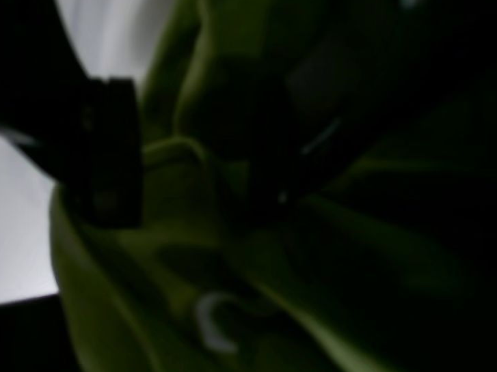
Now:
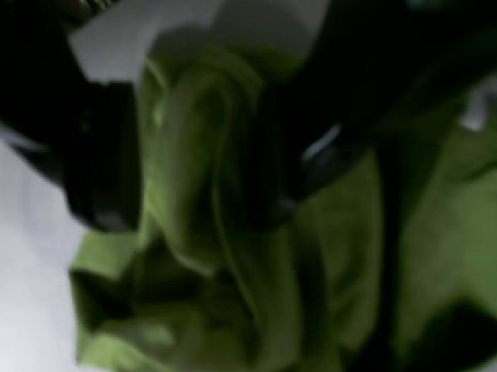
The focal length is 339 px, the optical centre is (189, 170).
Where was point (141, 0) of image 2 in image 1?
out of view
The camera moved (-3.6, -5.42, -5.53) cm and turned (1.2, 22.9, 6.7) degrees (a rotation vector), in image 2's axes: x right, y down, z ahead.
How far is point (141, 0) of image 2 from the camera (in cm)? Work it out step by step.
In image 1: out of view, so can't triangulate
Estimated depth ≈ 17.0 cm
